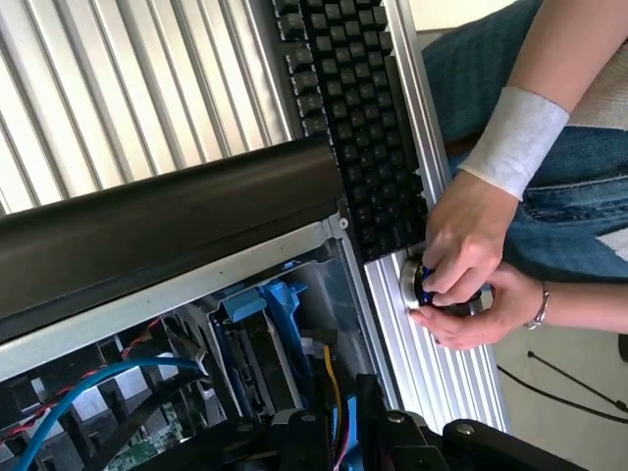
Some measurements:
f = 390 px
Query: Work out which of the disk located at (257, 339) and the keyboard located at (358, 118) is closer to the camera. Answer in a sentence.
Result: The disk is closest.
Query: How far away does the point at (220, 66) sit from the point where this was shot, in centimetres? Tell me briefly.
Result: Maybe 32.7 cm.
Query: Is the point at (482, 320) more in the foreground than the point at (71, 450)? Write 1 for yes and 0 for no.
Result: 0
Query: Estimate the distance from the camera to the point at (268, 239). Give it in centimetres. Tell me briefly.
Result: About 16.3 cm.
